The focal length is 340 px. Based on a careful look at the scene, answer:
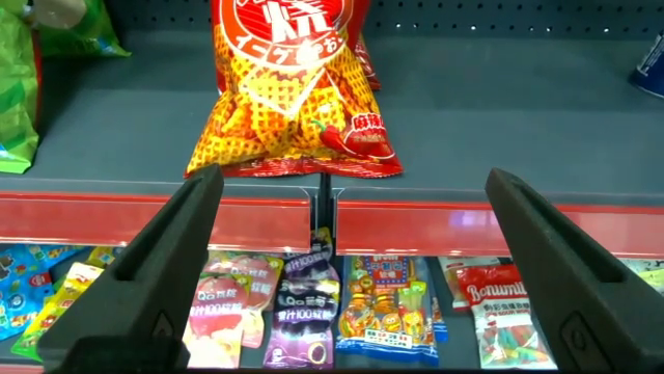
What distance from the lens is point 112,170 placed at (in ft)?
0.829

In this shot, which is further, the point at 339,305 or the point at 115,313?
the point at 339,305

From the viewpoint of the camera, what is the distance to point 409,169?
0.847 feet

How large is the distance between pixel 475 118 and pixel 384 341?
0.378m

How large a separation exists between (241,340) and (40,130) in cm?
40.2

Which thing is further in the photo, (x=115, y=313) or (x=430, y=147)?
(x=430, y=147)

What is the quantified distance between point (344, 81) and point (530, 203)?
155mm

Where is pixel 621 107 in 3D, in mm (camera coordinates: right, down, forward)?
(282, -85, 328)

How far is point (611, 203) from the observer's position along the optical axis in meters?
0.241

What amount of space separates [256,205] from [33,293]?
0.617 metres

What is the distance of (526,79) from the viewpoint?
365 millimetres

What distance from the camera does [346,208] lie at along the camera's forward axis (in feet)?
0.775

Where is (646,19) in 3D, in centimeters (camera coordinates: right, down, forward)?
(40.0, -22.3, 43.2)

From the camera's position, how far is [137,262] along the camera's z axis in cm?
8.4

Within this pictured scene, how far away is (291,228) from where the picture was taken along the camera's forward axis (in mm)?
242

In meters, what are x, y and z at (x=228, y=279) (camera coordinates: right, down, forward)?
(-0.179, 0.149, 0.597)

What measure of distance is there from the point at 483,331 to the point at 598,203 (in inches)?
15.36

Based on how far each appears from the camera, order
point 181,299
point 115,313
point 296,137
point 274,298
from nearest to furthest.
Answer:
point 115,313 < point 181,299 < point 296,137 < point 274,298

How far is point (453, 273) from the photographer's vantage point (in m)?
0.629

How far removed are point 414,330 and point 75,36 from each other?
1.932 feet

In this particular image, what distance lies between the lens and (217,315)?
559mm

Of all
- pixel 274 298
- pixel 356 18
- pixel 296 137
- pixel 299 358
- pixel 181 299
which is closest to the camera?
pixel 181 299

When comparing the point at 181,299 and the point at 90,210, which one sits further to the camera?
the point at 90,210
